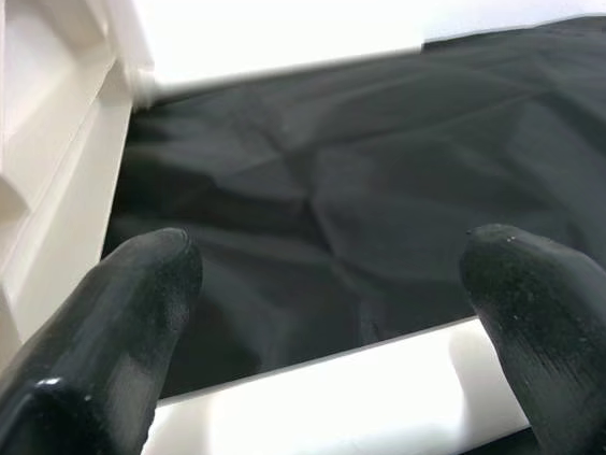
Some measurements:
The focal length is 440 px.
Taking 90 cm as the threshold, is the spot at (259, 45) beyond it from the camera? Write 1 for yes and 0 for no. 0
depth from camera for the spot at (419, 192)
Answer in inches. 10.0
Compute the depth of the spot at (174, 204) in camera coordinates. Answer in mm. 274
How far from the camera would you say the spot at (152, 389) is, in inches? 2.9
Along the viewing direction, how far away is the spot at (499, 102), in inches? 14.7
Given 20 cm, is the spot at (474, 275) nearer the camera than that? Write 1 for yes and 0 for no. 1
